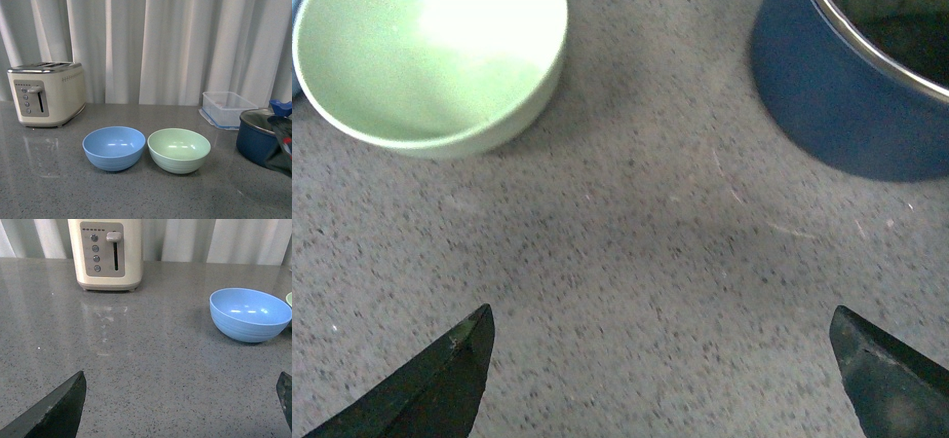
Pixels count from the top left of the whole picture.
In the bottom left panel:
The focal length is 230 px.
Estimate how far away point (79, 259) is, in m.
0.49
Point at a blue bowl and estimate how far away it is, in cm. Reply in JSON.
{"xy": [250, 313], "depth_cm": 44.2}
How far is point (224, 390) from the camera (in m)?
0.30
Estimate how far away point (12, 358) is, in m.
0.33
